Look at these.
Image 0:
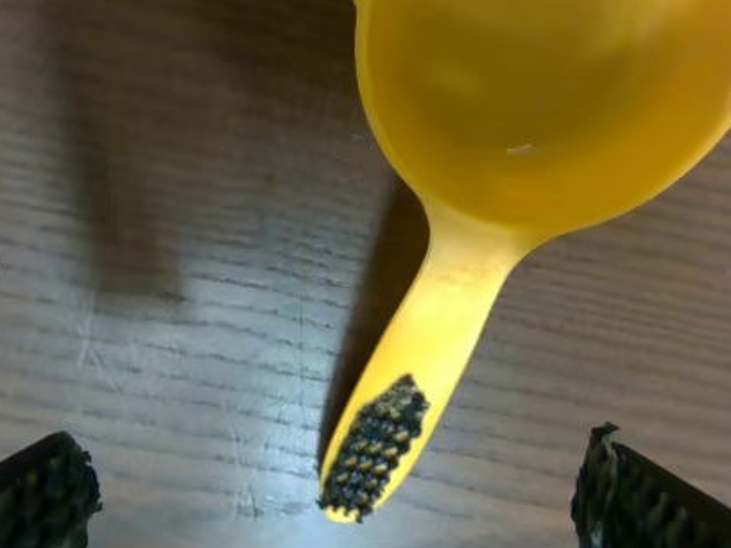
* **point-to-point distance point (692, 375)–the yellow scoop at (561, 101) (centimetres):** 8.3
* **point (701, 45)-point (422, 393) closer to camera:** point (701, 45)
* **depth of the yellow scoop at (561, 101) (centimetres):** 12.1
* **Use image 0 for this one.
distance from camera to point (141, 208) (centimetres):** 12.0
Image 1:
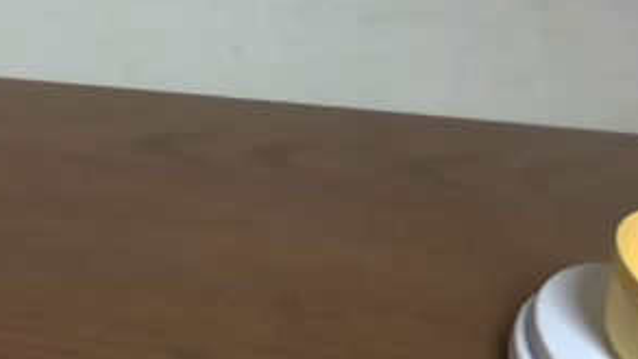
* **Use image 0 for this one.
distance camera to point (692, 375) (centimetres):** 15.4
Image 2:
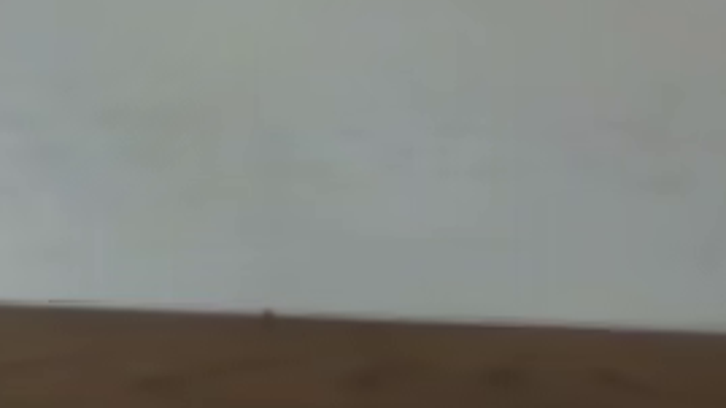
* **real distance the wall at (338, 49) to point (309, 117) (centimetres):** 5.1
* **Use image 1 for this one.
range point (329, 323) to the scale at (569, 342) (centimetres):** 11.3
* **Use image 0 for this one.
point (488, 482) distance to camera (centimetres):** 15.8
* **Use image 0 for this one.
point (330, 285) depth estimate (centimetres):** 13.1
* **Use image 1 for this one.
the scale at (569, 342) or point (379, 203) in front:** scale at (569, 342)
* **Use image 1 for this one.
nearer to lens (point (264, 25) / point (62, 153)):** point (62, 153)
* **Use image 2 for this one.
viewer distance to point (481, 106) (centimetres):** 60.8
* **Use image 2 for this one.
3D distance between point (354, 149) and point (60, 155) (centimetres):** 20.6
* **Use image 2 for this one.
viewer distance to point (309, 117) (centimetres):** 61.0
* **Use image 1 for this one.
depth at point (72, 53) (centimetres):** 57.4
